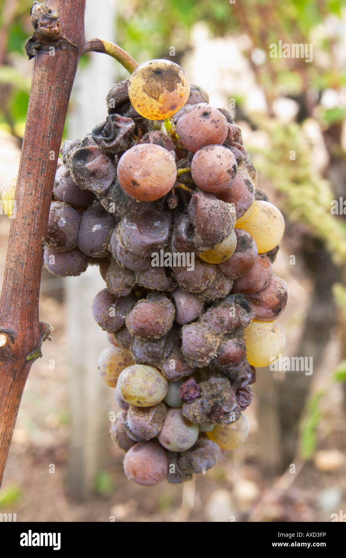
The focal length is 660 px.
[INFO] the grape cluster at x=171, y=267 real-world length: 10.9 cm
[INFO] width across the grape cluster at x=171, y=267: 5.8 cm
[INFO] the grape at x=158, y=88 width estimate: 1.5 cm
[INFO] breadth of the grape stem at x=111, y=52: 0.3 cm
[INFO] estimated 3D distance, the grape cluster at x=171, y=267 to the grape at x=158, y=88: 4.6 cm
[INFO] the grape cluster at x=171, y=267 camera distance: 17.5 cm
